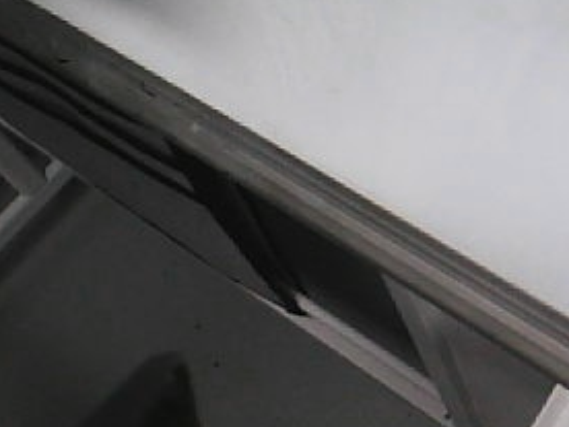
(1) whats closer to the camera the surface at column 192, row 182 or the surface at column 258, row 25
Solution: The surface at column 258, row 25.
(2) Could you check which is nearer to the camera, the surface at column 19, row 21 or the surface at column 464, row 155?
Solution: The surface at column 464, row 155.
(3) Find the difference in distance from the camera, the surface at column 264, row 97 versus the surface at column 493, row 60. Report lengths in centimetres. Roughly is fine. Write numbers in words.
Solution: Seven centimetres.
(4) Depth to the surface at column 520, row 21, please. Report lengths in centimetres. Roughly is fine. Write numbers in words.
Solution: Twenty-seven centimetres.
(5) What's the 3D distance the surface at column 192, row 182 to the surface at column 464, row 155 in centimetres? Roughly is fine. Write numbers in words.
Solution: Thirty-three centimetres.
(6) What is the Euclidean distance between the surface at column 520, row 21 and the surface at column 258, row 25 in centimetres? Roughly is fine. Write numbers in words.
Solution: Ten centimetres.
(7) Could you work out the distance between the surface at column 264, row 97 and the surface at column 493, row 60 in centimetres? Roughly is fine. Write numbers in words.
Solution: Nine centimetres.
